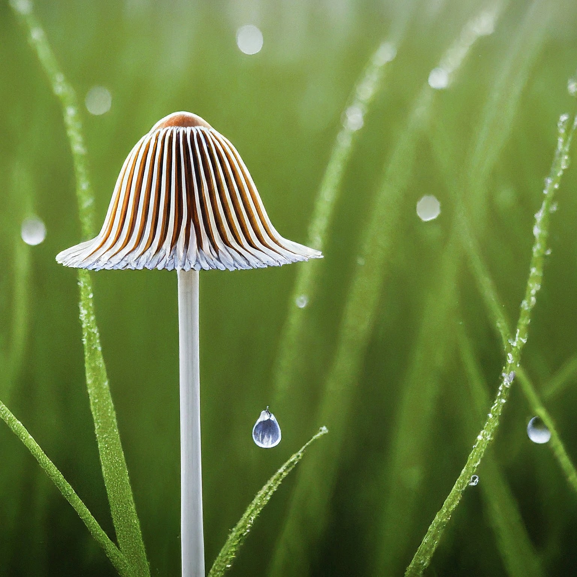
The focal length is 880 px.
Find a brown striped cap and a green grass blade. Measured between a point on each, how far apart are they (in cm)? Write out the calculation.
Brown striped cap: at (185, 209), depth ≈ 6.1 cm
Green grass blade: at (325, 217), depth ≈ 8.0 cm
Difference in the image plane ≈ 1.1 cm
Depth difference = 8.0 - 6.1 = 1.9 cm
Straight-line distance = √(difference in the image plane² + depth difference²) = √(1.1² + 1.9²) = 2.2 cm
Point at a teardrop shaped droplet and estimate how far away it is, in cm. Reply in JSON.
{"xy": [266, 430], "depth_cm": 7.7}
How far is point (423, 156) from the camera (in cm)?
8.0
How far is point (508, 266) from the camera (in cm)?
8.0
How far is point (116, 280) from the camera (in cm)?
8.1
